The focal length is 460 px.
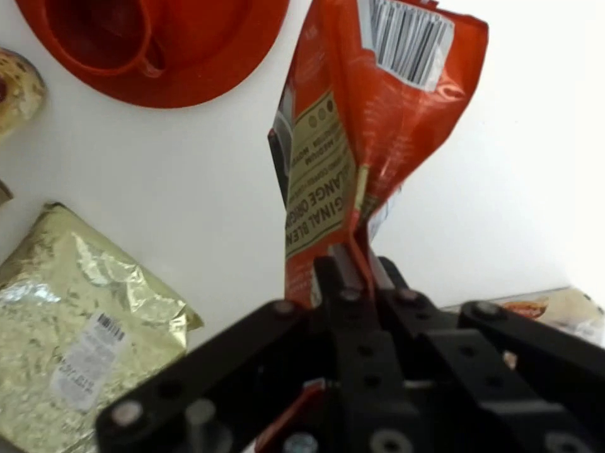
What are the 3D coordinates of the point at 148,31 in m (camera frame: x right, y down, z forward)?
(-0.129, -0.163, 0.378)

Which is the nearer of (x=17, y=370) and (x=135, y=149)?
(x=17, y=370)

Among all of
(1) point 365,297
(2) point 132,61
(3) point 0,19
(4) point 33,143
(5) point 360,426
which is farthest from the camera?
(4) point 33,143

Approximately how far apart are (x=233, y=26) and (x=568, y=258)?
498 mm

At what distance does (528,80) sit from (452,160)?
10.7 centimetres

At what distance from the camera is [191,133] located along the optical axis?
0.524 m

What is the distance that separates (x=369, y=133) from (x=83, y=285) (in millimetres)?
489

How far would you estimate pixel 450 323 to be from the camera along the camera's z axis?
12.6 centimetres

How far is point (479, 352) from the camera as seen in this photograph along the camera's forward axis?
0.333 feet

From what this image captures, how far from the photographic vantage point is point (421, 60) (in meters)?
0.150

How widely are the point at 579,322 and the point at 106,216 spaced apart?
0.643 meters

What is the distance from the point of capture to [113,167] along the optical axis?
0.550m

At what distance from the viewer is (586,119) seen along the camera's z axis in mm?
509

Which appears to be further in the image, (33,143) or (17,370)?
(33,143)

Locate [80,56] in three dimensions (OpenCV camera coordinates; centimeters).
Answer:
(-20.1, -15.5, 40.6)

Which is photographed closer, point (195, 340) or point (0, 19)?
point (0, 19)

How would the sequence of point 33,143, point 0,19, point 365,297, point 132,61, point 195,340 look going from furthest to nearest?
point 195,340 > point 33,143 > point 0,19 > point 132,61 > point 365,297

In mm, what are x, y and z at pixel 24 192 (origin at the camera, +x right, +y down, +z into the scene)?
(-359, -44, 570)

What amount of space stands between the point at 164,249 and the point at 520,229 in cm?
45.7

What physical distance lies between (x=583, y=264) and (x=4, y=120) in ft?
2.243

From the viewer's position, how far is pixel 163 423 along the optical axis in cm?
8.3

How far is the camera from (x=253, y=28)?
0.456 m

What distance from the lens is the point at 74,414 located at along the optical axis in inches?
19.23
